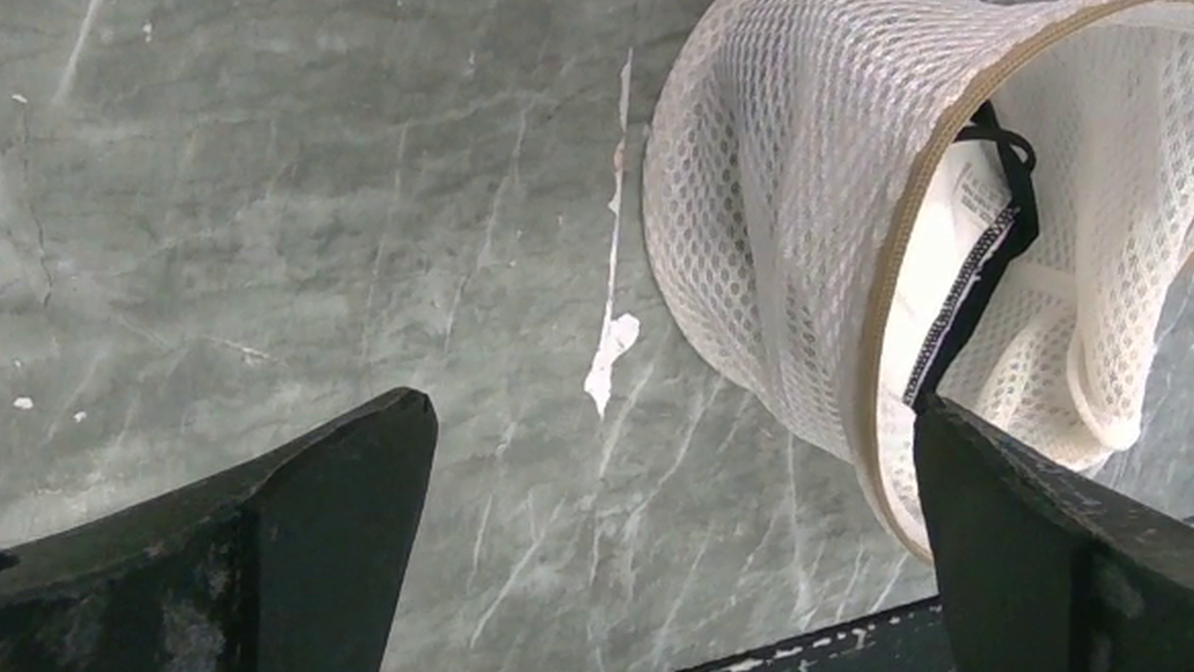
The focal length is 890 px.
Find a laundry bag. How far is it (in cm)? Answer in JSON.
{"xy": [994, 253], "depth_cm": 32.9}
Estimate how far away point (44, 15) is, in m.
0.188
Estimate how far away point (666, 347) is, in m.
0.296
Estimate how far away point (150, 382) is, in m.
0.213
